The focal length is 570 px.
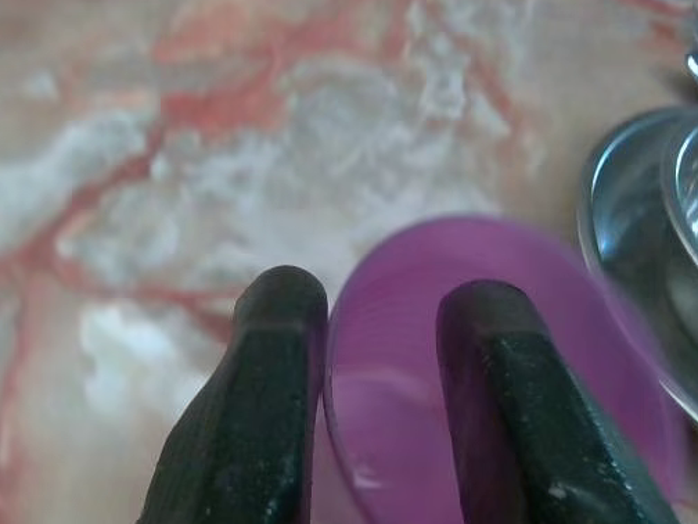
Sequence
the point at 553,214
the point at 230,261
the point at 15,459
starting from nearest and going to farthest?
the point at 15,459 < the point at 230,261 < the point at 553,214

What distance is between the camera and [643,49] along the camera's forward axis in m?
0.360

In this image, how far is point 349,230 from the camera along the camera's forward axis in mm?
237

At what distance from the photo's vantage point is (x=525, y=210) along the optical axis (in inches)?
10.06

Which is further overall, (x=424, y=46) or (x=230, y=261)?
(x=424, y=46)

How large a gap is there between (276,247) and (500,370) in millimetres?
166

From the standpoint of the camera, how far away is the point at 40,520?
0.157 m

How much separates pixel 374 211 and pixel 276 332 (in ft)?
0.564

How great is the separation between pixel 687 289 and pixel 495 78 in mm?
176

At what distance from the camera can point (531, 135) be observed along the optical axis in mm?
290

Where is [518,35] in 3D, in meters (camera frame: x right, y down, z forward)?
(0.106, -0.141, 0.353)

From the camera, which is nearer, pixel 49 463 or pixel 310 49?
pixel 49 463

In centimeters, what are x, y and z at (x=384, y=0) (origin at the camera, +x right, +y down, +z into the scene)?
(2.3, -16.8, 36.4)

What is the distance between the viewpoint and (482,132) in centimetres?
28.8

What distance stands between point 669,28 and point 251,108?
0.295 meters

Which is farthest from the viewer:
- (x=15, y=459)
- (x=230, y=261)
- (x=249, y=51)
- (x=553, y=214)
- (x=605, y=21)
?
(x=605, y=21)

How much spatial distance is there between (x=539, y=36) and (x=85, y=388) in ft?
1.068

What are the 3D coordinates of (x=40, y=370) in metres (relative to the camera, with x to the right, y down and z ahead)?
(-0.103, 0.036, 0.184)

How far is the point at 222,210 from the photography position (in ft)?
0.776

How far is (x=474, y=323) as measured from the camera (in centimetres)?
8.4

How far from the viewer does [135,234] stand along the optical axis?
22.4 cm

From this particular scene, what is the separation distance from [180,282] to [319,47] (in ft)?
0.575

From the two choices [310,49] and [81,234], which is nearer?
[81,234]
